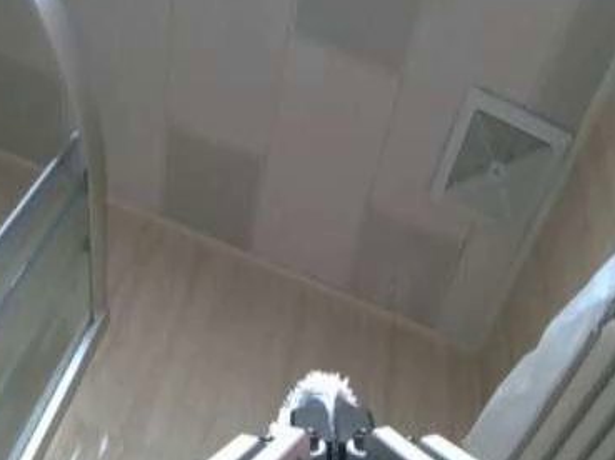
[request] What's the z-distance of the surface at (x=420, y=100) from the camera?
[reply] 137.7 centimeters.
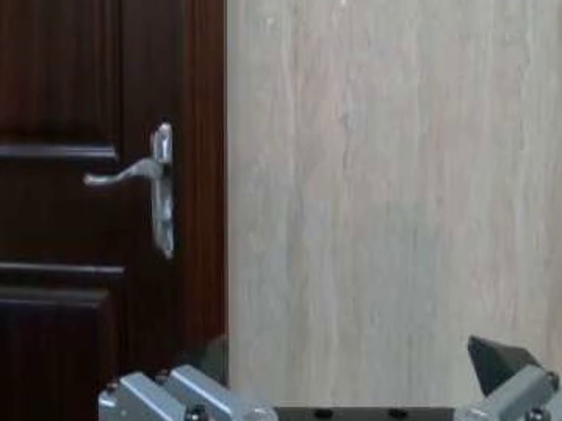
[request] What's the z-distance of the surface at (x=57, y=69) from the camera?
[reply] 77.6 centimeters.
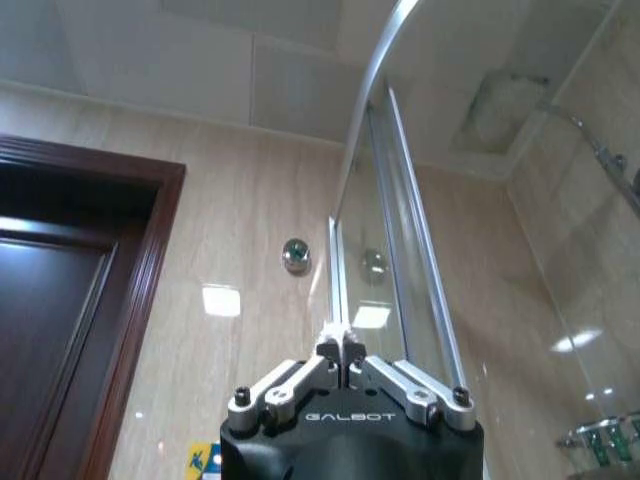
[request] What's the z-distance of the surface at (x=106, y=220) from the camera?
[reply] 111.8 centimeters.
